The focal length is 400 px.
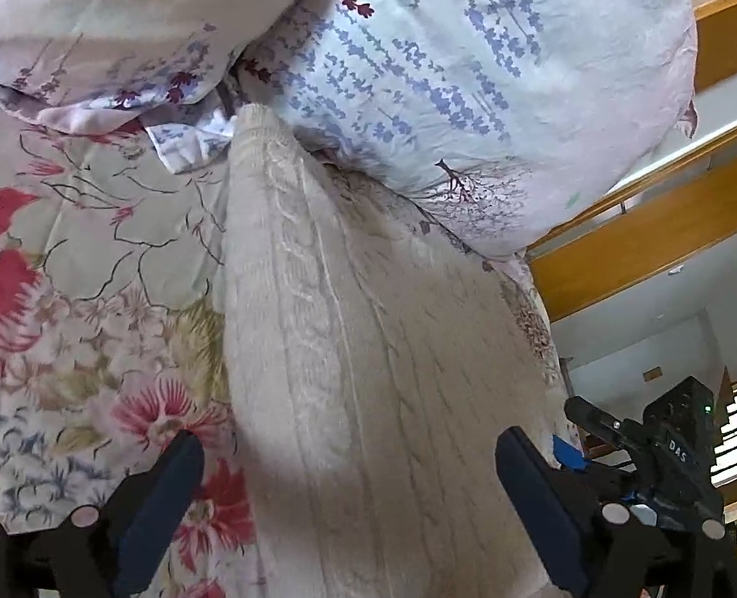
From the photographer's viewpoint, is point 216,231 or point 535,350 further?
point 535,350

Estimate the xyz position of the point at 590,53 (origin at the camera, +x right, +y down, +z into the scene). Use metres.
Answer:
(0.162, -0.181, 0.213)

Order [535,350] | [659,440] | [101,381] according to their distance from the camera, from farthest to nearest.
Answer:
[535,350] → [659,440] → [101,381]

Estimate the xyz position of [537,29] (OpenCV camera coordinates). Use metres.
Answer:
(0.109, -0.175, 0.194)

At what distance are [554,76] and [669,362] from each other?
5135mm

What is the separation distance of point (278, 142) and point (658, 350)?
5.25 metres

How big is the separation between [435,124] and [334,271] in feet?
0.51

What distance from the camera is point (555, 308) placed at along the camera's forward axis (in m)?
1.60

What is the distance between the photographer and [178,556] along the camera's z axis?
0.303ft

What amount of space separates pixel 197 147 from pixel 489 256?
346 mm

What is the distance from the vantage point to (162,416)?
115 millimetres

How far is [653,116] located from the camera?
0.29 m

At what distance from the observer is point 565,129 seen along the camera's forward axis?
268 millimetres

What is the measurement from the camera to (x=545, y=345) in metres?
0.53

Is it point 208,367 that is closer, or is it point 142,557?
point 142,557

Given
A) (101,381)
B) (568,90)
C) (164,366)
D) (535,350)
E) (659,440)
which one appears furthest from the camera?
(535,350)

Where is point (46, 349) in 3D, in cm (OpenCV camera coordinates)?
(-9.6, 1.3, 8.8)

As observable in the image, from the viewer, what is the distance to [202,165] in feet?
0.57

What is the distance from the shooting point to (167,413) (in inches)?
4.59

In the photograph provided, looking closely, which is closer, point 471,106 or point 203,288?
point 203,288

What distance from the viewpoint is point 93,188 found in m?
0.12

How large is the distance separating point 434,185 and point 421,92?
94mm

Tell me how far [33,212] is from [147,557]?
0.12 meters
